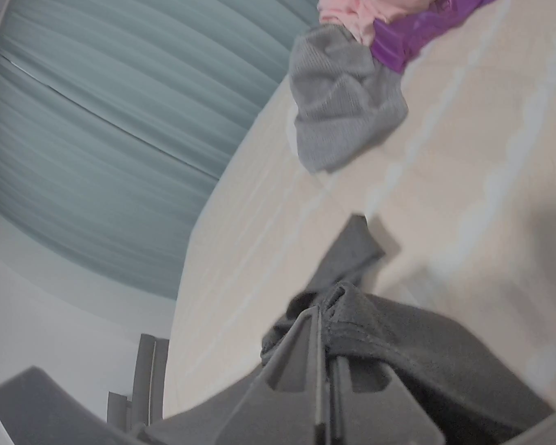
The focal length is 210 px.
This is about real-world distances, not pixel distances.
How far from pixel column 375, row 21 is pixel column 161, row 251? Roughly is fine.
85 inches
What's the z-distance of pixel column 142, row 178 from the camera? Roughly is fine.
57 inches
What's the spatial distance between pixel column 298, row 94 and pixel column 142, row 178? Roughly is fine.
64 inches
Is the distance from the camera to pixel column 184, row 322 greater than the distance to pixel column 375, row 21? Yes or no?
Yes
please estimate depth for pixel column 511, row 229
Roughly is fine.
3 inches
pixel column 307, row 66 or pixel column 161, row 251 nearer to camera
Pixel column 307, row 66
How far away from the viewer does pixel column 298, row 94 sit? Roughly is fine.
8 inches
